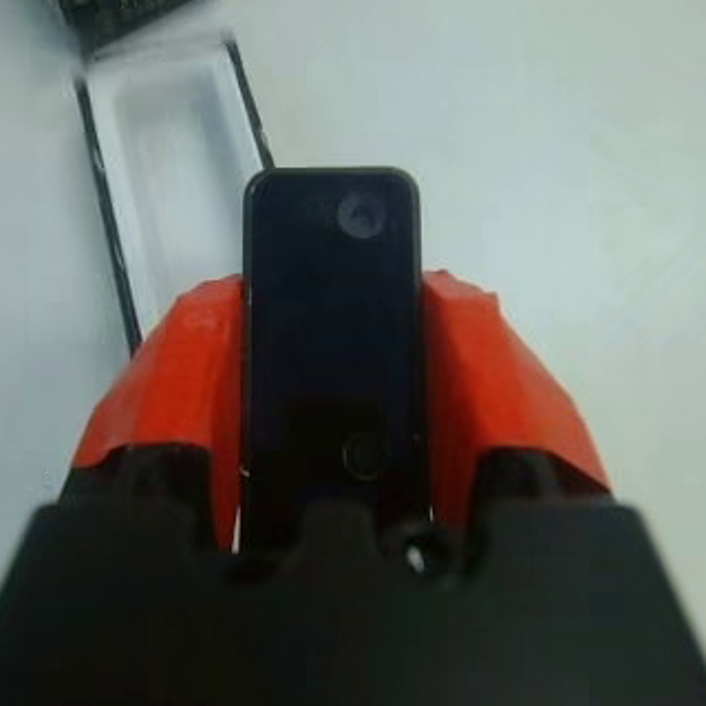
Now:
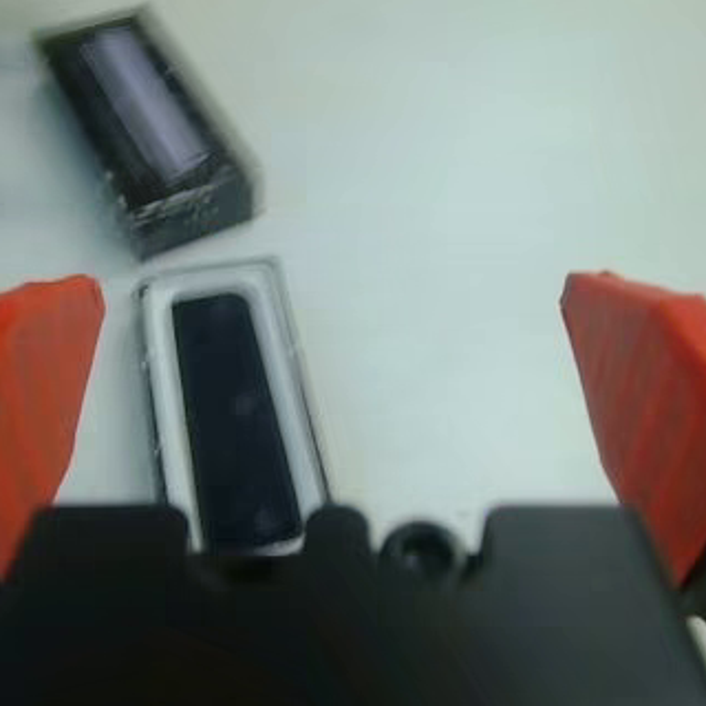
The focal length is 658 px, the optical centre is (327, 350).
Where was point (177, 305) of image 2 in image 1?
[126, 103]
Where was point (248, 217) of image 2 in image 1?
out of view
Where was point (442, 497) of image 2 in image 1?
hidden
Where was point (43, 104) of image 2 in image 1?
out of view
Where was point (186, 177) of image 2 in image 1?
out of view
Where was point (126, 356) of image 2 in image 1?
[81, 169]
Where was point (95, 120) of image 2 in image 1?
out of view
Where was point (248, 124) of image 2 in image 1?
out of view
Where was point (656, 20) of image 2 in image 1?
out of view
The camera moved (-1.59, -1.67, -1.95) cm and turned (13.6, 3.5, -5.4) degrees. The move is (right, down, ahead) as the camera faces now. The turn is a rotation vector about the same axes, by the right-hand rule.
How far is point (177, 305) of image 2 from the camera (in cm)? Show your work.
Match in image 1: (126, 103)
Lens distortion: small
Corrected for the turn = (126, 103) rotated by (-13.6, -3.5, 5.4) degrees = (111, 248)
Disparity in x = 111 - 177 = -66 px
Pixels from centre = 111 - 327 = -216 px
Depth = (focal length · move right - pixels from centre · move ahead) / disparity = (658 · (-1.59) - (-216) · (-1.95)) / (-66) = (-1046.22 - 421.2) / (-66) = -1467.42 / (-66) = 22.2 cm
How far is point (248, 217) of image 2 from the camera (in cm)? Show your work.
Match in image 1: out of view, so can't triangulate
Depth by eye ≈ 25.6 cm
